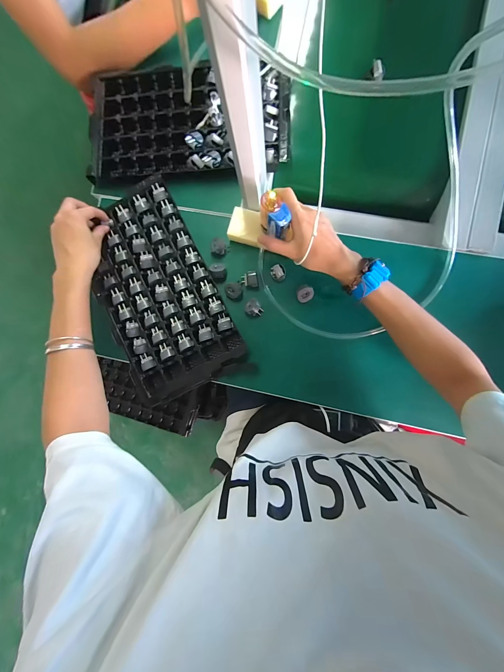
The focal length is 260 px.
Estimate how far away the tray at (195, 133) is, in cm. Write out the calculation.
Opposite edges: (89, 131), (291, 114)
Actual size ≈ 35.1 cm
Size in the image = √((291 − 89)² + (131 − 114)²) = 203 px
Distance = focal length × actual size / size in the image = 260 × 35.1 / 203 = 45.0 cm
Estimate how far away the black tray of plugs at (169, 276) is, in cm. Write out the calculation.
Opposite edges: (114, 203), (203, 384)
Actual size ≈ 35.4 cm
Size in the image = √((203 − 114)² + (384 − 203)²) = 202 px
Distance = focal length × actual size / size in the image = 260 × 35.4 / 202 = 45.6 cm
